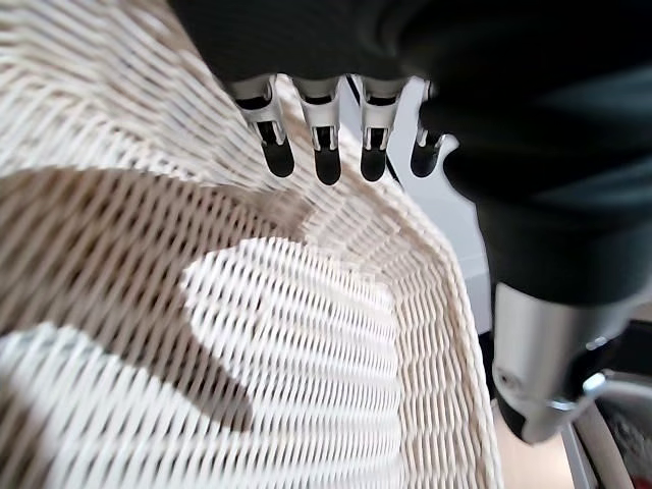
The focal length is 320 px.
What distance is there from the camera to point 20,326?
116mm

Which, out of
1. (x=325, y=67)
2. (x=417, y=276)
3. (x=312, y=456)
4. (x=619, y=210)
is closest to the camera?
(x=619, y=210)

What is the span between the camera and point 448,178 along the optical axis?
0.211 ft

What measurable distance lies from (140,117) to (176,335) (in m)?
0.107

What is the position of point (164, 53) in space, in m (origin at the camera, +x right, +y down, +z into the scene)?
(-0.070, -0.087, 0.134)

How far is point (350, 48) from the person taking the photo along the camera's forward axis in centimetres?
6.3

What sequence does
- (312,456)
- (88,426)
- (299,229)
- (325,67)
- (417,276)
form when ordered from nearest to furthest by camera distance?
(325,67) → (88,426) → (312,456) → (299,229) → (417,276)

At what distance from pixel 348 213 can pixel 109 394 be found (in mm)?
167

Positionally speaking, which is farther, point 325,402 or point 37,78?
point 325,402

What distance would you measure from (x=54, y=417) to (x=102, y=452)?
0.022m

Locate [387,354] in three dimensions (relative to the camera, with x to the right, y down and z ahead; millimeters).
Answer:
(47, 78, 272)

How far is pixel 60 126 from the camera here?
0.141 m

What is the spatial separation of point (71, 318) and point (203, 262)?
0.063 m

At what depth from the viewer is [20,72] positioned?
5.15 inches

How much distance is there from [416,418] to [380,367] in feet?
0.154

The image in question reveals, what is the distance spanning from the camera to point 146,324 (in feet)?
0.481

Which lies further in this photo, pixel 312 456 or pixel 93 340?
pixel 312 456

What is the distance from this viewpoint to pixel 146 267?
15.4cm

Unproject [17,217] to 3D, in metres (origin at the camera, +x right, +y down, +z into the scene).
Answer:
(-0.122, -0.018, 0.123)

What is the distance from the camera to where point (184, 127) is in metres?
0.162

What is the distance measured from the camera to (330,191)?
0.210 metres

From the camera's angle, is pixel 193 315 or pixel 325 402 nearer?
pixel 193 315

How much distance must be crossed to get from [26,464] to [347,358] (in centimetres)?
17.6
